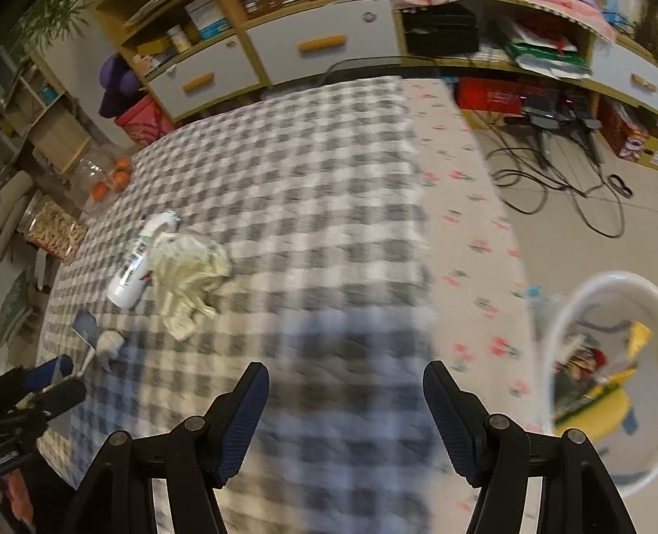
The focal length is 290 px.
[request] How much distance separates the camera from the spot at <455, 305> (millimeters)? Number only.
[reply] 172
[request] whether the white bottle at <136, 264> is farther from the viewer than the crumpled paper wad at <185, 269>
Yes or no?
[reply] yes
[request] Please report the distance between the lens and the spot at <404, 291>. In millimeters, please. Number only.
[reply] 180
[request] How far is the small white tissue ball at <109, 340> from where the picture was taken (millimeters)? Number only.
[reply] 221
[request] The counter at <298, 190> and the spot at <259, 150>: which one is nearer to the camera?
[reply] counter at <298, 190>
